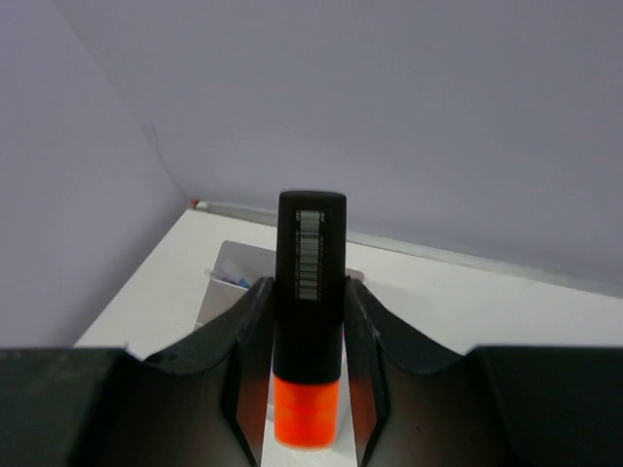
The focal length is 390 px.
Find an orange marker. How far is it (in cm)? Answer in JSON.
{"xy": [307, 413], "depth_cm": 13.8}
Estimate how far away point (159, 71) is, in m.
0.548
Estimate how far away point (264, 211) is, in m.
0.711
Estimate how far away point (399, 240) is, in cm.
58.4
